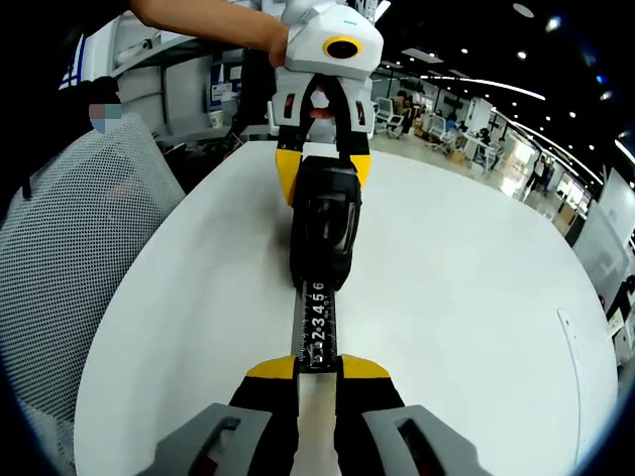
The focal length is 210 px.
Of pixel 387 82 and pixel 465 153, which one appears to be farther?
pixel 387 82

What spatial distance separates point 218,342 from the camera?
0.394ft

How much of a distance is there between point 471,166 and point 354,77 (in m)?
4.547

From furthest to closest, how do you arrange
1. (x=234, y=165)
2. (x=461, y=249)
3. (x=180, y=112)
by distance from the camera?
(x=180, y=112) → (x=234, y=165) → (x=461, y=249)

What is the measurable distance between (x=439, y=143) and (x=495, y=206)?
4202mm

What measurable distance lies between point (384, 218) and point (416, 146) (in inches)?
161.88

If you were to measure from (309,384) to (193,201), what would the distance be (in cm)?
24.6

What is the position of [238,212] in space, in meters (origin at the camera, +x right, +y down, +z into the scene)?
(-0.089, -0.030, 0.229)

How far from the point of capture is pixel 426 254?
0.209 metres

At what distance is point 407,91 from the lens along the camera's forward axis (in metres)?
3.858

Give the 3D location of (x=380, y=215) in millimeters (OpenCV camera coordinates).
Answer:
(76, -28, 252)

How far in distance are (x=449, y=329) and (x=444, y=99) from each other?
5730 mm

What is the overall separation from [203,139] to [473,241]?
1.221 meters

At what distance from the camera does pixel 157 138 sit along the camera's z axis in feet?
3.233

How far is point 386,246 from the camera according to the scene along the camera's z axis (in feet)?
0.691

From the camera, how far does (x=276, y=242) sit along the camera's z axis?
0.648 ft

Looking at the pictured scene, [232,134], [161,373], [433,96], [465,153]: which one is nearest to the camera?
[161,373]

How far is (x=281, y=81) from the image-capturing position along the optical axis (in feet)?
0.489

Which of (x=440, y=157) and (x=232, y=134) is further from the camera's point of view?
(x=440, y=157)

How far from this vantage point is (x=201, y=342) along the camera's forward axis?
0.117m

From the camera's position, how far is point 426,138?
3.724m

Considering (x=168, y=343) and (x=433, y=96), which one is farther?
(x=433, y=96)

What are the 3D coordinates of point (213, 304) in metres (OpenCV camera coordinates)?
(-0.078, 0.049, 0.141)
